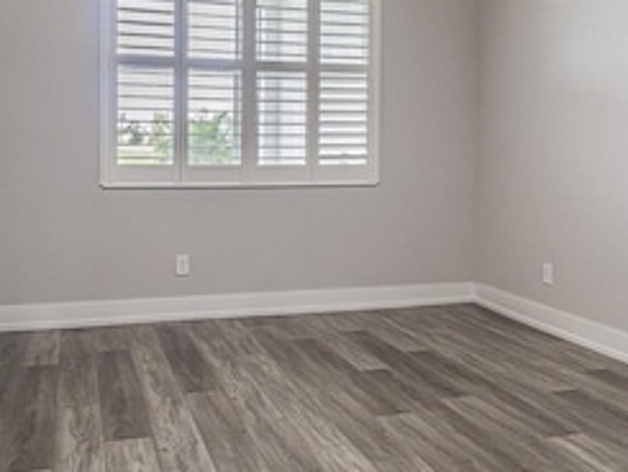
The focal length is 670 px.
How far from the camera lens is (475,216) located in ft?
14.6

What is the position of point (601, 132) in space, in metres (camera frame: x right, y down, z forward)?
(1.45, -0.54, 3.38)

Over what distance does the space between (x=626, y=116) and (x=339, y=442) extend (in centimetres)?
209

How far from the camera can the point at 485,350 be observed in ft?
11.4

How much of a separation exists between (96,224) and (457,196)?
2277 millimetres

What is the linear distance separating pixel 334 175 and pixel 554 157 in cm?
128

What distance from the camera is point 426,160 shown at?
170 inches

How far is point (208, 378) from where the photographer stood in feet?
9.79

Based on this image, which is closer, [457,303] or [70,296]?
[70,296]

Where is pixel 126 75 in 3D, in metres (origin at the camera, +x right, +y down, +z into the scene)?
(-1.05, -0.91, 3.64)

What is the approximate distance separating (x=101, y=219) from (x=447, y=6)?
2.54 meters

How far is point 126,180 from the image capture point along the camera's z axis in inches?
147

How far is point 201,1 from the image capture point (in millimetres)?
3719

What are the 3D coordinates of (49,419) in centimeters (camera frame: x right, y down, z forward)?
(-97, 66, 253)

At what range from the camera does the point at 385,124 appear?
4.20 metres

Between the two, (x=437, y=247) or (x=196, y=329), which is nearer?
(x=196, y=329)

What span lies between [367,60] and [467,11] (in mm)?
791

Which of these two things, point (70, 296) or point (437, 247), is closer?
point (70, 296)

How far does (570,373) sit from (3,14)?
3356 mm

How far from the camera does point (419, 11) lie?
13.7ft

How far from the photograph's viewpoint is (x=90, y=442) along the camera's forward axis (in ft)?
7.71
